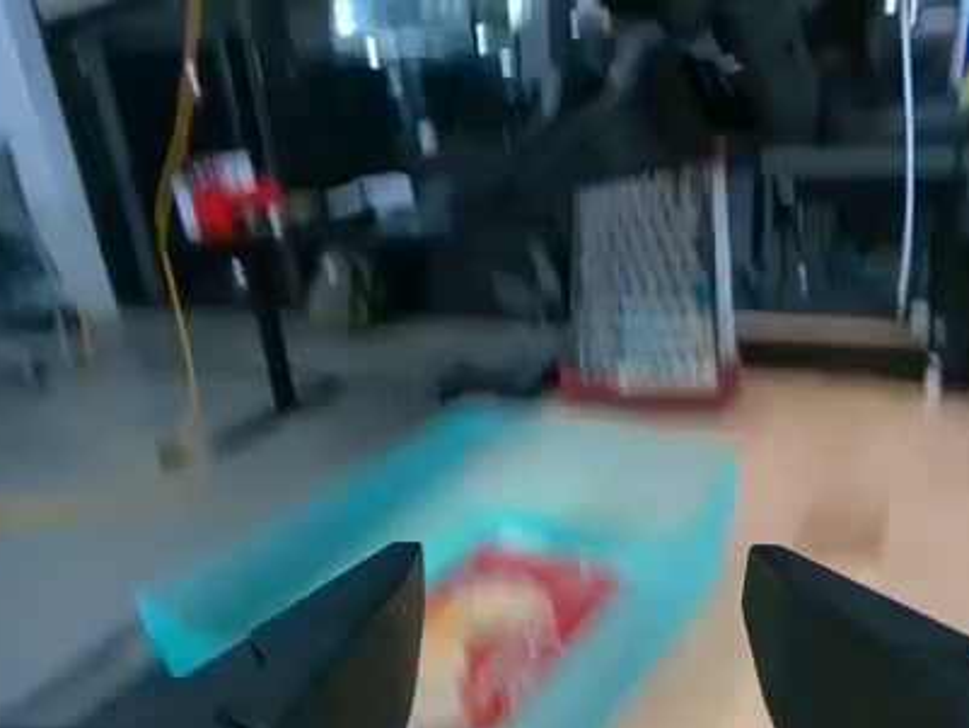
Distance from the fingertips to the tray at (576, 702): 21.3 cm.
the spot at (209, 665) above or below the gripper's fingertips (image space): Below.
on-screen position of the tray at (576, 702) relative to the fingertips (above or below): Below.
